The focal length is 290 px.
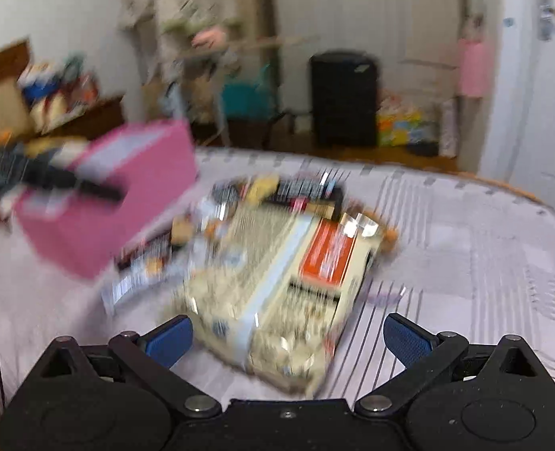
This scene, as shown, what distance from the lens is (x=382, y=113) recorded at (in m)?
1.53

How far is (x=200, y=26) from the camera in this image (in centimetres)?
129.6

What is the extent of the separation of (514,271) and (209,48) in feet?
3.54

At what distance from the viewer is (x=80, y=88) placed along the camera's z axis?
3.807ft

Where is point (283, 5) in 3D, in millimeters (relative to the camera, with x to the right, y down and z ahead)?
(17, -1265, 1357)

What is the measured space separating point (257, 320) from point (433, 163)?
5.184 feet

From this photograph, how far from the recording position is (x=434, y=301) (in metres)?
0.25

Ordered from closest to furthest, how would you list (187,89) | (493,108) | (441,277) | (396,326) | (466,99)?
(396,326) < (441,277) < (493,108) < (466,99) < (187,89)

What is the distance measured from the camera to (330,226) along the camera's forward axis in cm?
25.3

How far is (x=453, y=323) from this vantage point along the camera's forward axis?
221mm

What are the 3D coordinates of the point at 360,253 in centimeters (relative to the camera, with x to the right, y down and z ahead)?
(6.8, 2.2, 23.5)

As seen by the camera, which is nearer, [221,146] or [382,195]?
[382,195]

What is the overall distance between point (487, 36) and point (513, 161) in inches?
21.96

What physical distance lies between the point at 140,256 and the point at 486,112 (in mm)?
1321

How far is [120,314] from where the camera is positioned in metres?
0.28

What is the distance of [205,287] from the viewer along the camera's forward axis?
197 mm

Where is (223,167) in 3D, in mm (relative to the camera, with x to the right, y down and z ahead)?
(-100, -108, 544)

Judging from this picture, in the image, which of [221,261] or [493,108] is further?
[493,108]

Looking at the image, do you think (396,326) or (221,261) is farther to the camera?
(221,261)

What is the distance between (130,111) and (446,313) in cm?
212.2

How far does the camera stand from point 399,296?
260 mm

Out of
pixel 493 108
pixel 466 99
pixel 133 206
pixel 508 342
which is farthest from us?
pixel 466 99

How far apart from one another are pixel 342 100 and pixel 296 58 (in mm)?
407
